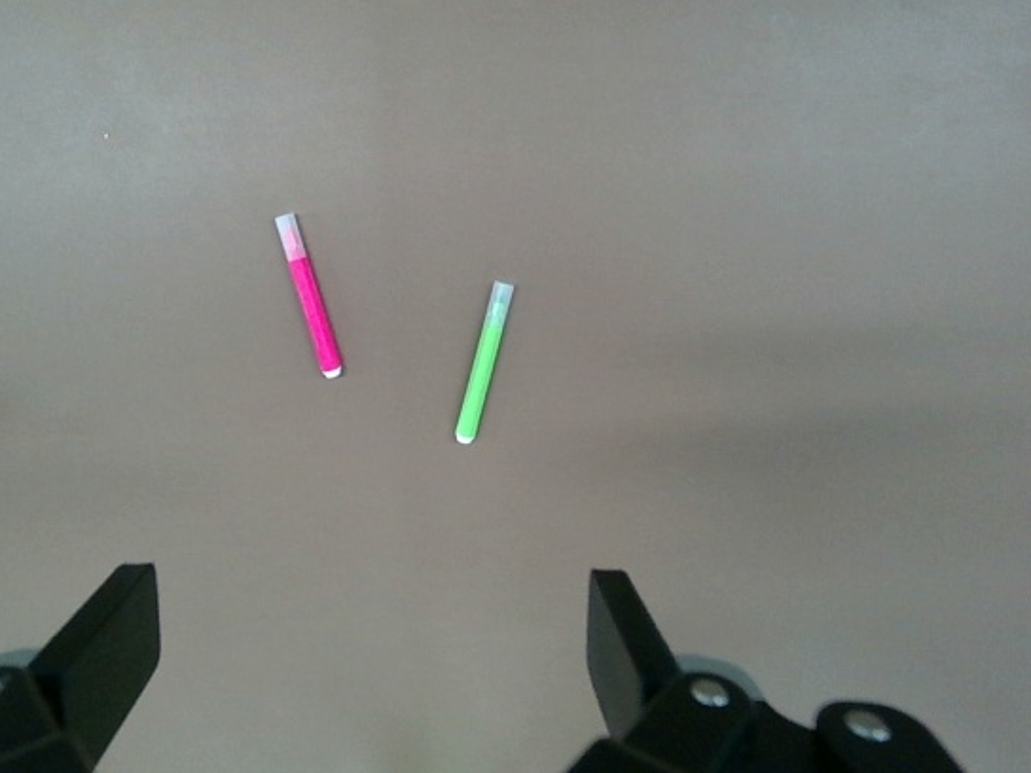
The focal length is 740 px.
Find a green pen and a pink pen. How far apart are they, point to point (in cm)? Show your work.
Green pen: at (503, 290), depth ≈ 56.6 cm
Pink pen: at (287, 224), depth ≈ 56.6 cm
Difference across the image ≈ 17.4 cm
Depth difference = 56.6 - 56.6 = 0.0 cm
Straight-line distance = √(difference across the image² + depth difference²) = √(17.4² + 0.0²) = 17.4 cm
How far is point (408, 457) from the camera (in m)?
0.599
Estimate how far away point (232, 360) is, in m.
0.593
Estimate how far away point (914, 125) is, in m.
0.536
